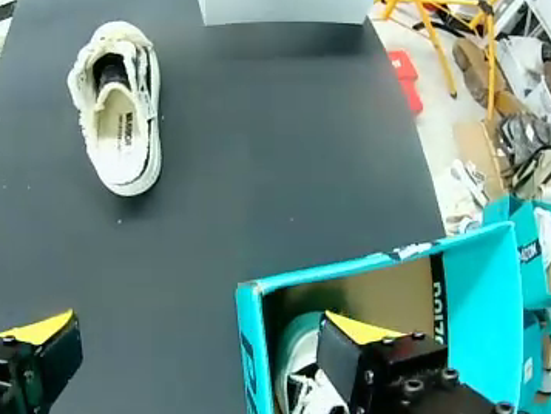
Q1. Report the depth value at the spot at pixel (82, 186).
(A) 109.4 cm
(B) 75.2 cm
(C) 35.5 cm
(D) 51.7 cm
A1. (C) 35.5 cm

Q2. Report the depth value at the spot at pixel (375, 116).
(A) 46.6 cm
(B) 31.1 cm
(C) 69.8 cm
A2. (A) 46.6 cm

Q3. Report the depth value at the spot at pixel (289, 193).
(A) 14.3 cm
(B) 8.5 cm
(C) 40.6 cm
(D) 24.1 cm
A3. (C) 40.6 cm

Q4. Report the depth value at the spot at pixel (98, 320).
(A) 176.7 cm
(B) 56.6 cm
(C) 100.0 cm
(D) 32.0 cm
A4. (D) 32.0 cm

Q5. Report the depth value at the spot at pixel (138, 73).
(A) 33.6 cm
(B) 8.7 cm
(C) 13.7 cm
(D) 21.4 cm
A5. (A) 33.6 cm

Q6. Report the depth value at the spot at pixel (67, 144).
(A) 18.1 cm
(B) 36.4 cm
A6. (B) 36.4 cm

